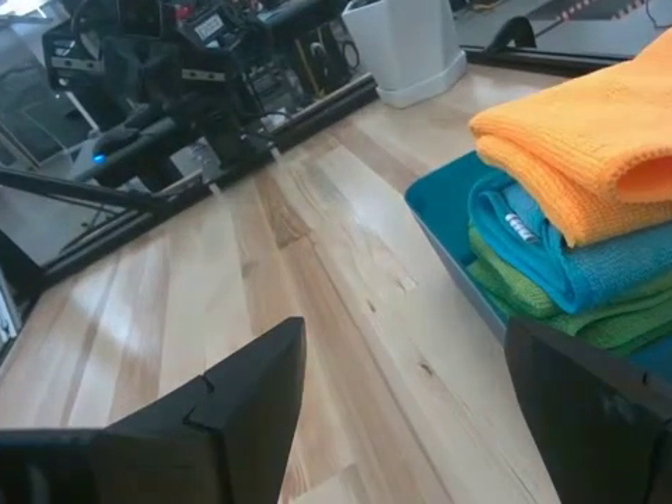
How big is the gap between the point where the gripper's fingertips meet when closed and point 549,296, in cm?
10.0

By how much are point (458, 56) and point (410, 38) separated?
0.264 ft

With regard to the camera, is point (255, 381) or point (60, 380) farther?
point (60, 380)

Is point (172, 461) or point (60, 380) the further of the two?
point (60, 380)

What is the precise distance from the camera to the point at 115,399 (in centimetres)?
39.0

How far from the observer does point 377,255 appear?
37.6 cm

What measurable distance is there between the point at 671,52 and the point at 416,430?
8.96 inches

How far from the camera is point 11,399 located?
47.8cm

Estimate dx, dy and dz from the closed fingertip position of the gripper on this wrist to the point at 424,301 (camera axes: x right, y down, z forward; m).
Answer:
(0.044, 0.015, 0.199)

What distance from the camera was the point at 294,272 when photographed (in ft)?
1.364

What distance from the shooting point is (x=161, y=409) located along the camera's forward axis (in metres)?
0.063

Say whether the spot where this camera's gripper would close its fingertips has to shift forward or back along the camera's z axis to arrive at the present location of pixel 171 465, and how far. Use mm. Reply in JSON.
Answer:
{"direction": "back", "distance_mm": 62}

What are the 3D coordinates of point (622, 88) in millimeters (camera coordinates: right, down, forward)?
(133, -76, 202)

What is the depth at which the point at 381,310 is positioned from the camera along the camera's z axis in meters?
0.321

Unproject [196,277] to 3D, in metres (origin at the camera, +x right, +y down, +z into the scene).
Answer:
(-0.150, 0.028, 0.499)

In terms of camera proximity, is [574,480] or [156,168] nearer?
[574,480]

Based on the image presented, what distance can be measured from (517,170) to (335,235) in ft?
0.841

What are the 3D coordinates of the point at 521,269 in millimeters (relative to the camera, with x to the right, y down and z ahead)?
(81, 8, 193)

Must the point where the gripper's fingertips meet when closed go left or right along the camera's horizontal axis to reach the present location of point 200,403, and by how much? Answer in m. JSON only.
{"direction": "left", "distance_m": 0.036}

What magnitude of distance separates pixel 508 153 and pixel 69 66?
1.596 feet

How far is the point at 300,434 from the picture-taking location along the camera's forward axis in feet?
0.885

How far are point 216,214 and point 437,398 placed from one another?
0.454 meters

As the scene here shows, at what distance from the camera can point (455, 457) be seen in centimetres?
21.5

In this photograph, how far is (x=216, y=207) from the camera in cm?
64.2

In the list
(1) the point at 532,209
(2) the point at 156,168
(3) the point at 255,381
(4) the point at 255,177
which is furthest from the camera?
(2) the point at 156,168

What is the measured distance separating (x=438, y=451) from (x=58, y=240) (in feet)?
2.442

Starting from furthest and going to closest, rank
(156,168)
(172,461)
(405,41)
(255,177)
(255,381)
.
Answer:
(156,168), (255,177), (405,41), (255,381), (172,461)
